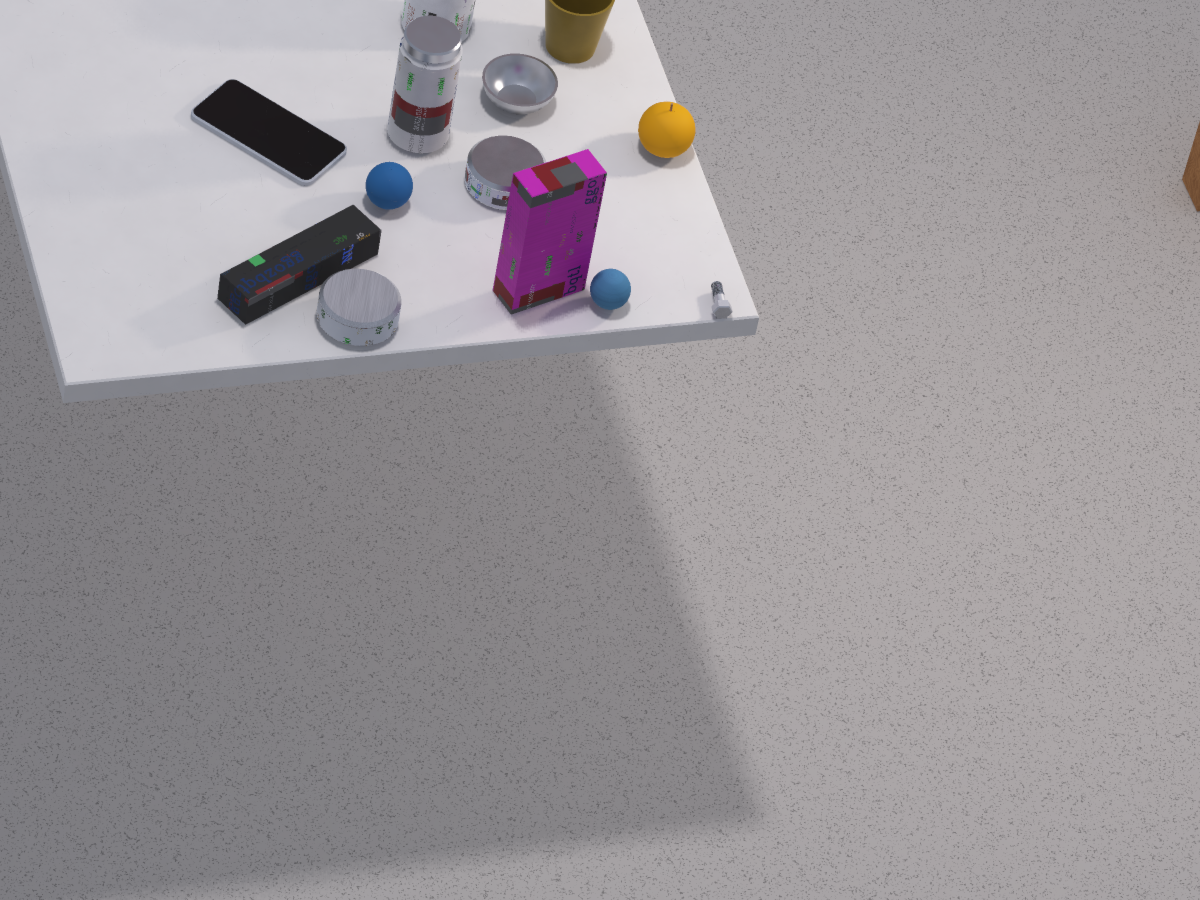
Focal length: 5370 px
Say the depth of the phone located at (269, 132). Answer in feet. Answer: 18.7 feet
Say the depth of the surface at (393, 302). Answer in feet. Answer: 18.1 feet
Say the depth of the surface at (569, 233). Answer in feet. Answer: 18.1 feet
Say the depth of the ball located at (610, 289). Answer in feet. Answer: 18.2 feet
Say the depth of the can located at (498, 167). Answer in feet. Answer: 18.6 feet
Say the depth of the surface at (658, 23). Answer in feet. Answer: 23.0 feet
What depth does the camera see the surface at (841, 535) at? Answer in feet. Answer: 21.1 feet
